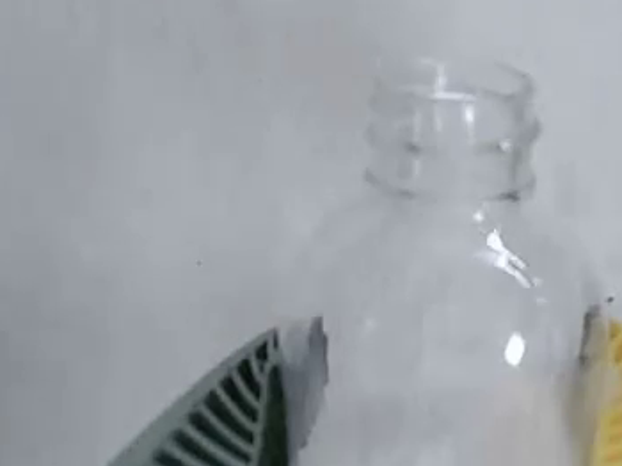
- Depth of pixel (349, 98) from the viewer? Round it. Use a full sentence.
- The distance between the camera and pixel (349, 98) comes out to 0.17 m.
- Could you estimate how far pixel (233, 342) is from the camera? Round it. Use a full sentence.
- The distance from the camera to pixel (233, 342) is 0.18 m.
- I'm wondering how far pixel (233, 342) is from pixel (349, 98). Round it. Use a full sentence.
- The estimated distance from pixel (233, 342) to pixel (349, 98) is 0.06 m.
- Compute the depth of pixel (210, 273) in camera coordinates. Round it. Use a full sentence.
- The distance between the lens and pixel (210, 273) is 0.18 m.
